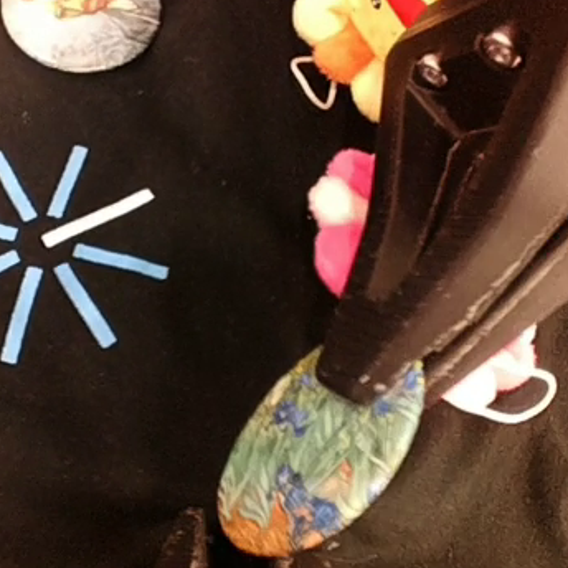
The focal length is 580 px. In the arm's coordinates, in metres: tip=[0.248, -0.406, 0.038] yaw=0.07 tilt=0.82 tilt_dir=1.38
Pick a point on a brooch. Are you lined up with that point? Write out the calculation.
Brooch: at (298, 474)
Where the gripper would land if it went straight down: (237, 529)
Gap right in the picture ≈ 0.007 m
Gap up in the picture ≈ 0.011 m
Picture right, in the arm's axes = (cos(yaw), sin(yaw)) = (cos(0.07), sin(0.07)) = (0.998, 0.070)
Picture up, in the arm's axes = (-sin(yaw), cos(yaw)) = (-0.070, 0.998)
Move = gap right × picture right + gap up × picture up = 0.007 × (0.998, 0.070) + 0.011 × (-0.070, 0.998) = (0.006, 0.011) m
New position = tip + move = (0.248, -0.406) + (0.006, 0.011) = (0.254, -0.395) m
Length of the move = √(0.006² + 0.011²) = 0.013 m
Lined up (within 0.02 m)? 0.013 < 0.02, so yes
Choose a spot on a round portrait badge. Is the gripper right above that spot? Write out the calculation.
Round portrait badge: at (81, 4)
Where the gripper would land if it went straight down: (237, 529)
Gap right in the picture ≈ -0.034 m
Gap up in the picture ≈ 0.127 m
Picture right, in the arm's axes = (cos(yaw), sin(yaw)) = (cos(0.07), sin(0.07)) = (0.998, 0.070)
Picture up, in the arm's axes = (-sin(yaw), cos(yaw)) = (-0.070, 0.998)
Move = gap right × picture right + gap up × picture up = -0.034 × (0.998, 0.070) + 0.127 × (-0.070, 0.998) = (-0.043, 0.124) m
New position = tip + move = (0.248, -0.406) + (-0.043, 0.124) = (0.205, -0.282) m
Length of the move = √((-0.043)² + 0.124²) = 0.131 m
Lined up (within 0.02 m)? 0.131 ≥ 0.02, so no
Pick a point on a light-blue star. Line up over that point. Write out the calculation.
Light-blue star: at (45, 248)
Where the gripper would land if it went straight down: (237, 529)
Gap right in the picture ≈ -0.036 m
Gap up in the picture ≈ 0.058 m
Picture right, in the arm's axes = (cos(yaw), sin(yaw)) = (cos(0.07), sin(0.07)) = (0.998, 0.070)
Picture up, in the arm's axes = (-sin(yaw), cos(yaw)) = (-0.070, 0.998)
Move = gap right × picture right + gap up × picture up = -0.036 × (0.998, 0.070) + 0.058 × (-0.070, 0.998) = (-0.040, 0.055) m
New position = tip + move = (0.248, -0.406) + (-0.040, 0.055) = (0.208, -0.351) m
Length of the move = √((-0.040)² + 0.055²) = 0.068 m
Already lined up (within 0.02 m)? 0.068 ≥ 0.02, so no
